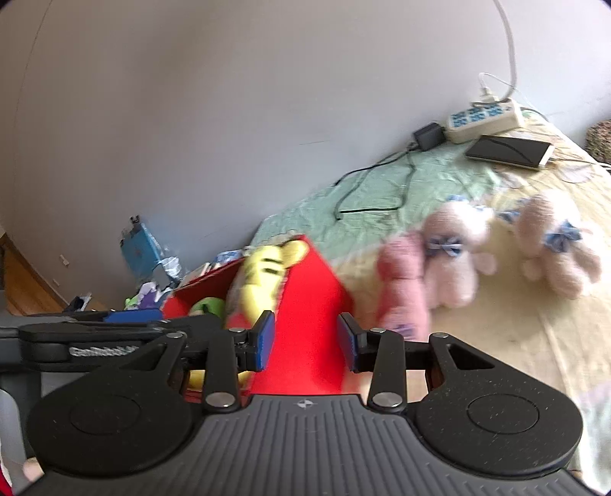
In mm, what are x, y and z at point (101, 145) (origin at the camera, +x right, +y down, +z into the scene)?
(-723, -359, 767)

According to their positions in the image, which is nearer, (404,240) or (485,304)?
(485,304)

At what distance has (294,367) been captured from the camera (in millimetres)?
236

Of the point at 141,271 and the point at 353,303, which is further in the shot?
the point at 141,271

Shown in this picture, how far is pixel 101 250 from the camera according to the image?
3.768 feet

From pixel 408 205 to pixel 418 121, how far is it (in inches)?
10.15

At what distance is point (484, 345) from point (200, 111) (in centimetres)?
76.7

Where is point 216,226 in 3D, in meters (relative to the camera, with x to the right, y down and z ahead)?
(-0.290, -0.070, 0.890)

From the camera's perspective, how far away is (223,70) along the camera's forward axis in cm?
57.1

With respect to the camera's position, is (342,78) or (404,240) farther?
(342,78)

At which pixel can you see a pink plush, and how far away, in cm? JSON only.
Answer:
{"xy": [401, 282], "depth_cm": 25.2}

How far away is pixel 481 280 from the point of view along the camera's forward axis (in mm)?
273

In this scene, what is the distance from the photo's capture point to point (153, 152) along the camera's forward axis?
0.754 m

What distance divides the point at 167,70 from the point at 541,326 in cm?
88.7

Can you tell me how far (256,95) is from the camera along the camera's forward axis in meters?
0.607

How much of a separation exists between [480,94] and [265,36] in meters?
0.499

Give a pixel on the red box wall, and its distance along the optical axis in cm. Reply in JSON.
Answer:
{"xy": [309, 290], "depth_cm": 29.5}

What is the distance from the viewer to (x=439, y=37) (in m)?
0.433

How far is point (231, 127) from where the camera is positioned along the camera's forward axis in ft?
2.205
